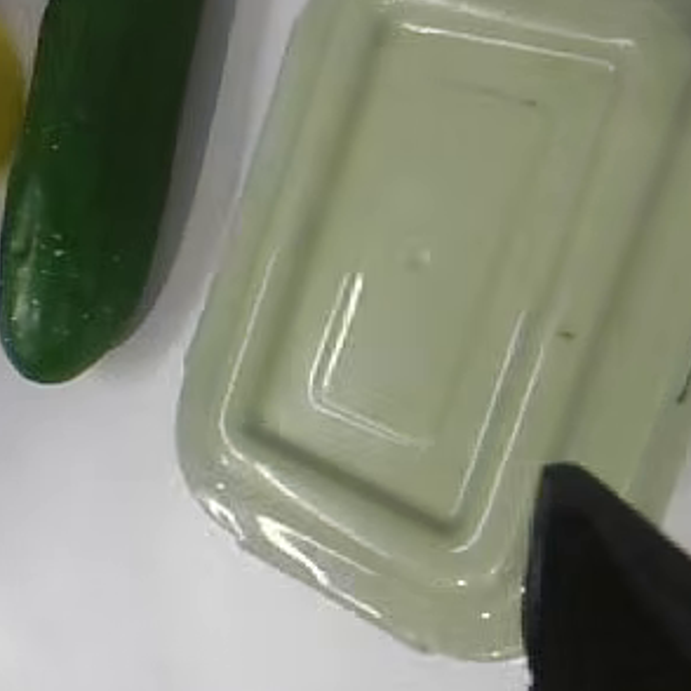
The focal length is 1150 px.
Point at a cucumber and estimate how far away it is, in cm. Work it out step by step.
Location: (88, 184)
Edge pixels: (34, 71), (181, 102)
Apparent span = sqrt((181 - 34)**2 + (102 - 71)**2) = 150 px
Physical span ~ 4.2 cm
Depth = focal length * physical span / apparent span = 1150 * 4.2 / 150 = 32.2 cm
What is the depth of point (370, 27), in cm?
24.4
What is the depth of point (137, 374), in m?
0.352
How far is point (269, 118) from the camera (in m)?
0.261
